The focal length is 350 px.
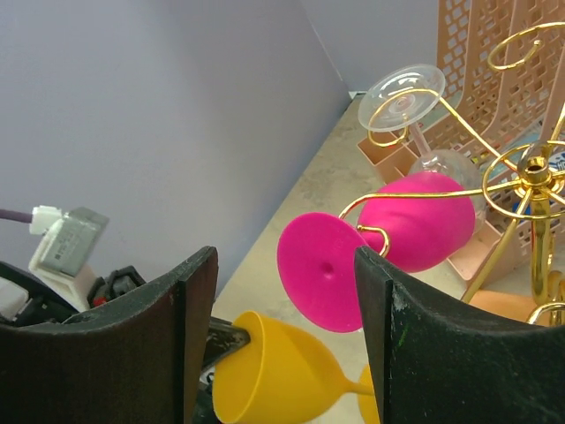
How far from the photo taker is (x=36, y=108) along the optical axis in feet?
1.780

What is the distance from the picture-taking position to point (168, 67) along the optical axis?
65.0 cm

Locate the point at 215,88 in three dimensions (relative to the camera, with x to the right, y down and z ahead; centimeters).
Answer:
(-15.1, -26.6, 71.9)

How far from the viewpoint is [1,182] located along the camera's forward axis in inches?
20.86

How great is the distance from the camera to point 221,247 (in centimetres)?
80.1

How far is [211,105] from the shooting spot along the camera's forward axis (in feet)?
2.364

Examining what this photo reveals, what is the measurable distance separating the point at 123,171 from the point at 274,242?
337 mm

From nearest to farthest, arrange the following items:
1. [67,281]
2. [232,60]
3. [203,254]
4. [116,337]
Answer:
[116,337]
[203,254]
[67,281]
[232,60]

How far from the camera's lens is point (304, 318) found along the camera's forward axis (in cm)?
61.6

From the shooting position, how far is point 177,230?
72.6 centimetres

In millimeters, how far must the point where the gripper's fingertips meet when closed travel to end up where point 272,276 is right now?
580

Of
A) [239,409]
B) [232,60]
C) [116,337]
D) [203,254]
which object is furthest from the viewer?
[232,60]

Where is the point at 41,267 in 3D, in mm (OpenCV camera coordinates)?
(-159, 33, 221)

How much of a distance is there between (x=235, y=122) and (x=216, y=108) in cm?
5.2

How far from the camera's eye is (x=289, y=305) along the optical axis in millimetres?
652

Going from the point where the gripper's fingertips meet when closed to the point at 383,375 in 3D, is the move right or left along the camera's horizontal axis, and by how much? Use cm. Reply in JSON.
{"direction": "right", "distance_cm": 3.0}

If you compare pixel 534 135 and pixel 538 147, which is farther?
pixel 534 135

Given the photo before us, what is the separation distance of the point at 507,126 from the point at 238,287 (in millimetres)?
578

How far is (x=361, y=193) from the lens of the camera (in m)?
0.715

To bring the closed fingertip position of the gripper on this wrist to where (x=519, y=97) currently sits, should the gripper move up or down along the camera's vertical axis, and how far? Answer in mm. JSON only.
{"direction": "up", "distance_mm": 189}

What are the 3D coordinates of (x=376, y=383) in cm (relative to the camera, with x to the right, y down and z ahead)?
(2.9, 5.5, 11.4)

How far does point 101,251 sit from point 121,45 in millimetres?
368

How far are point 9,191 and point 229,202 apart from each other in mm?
396

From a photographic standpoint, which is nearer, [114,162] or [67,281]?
[67,281]

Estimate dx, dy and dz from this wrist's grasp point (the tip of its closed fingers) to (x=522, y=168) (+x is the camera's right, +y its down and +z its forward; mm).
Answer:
(131, -43, 40)

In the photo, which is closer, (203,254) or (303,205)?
(203,254)
